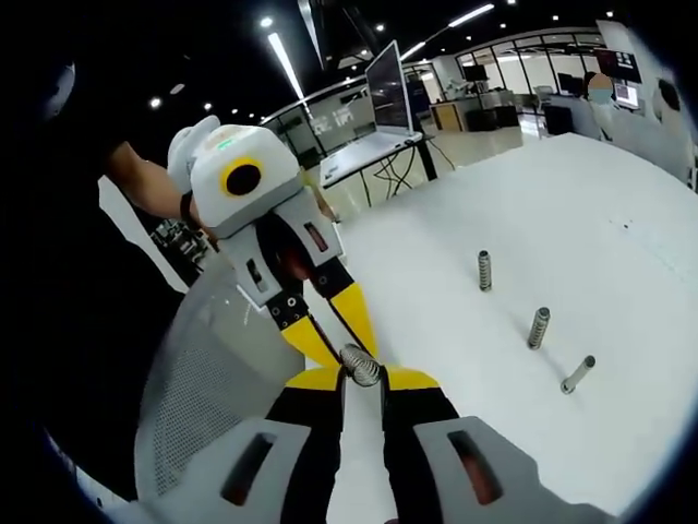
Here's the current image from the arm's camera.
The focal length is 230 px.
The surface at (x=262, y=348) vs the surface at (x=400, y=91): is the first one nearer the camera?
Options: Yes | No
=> Yes
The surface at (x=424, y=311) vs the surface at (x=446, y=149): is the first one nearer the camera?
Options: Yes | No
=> Yes
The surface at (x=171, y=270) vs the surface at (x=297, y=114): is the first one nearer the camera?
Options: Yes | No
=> Yes
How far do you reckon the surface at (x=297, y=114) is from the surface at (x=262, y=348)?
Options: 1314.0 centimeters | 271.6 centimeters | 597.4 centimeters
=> 597.4 centimeters
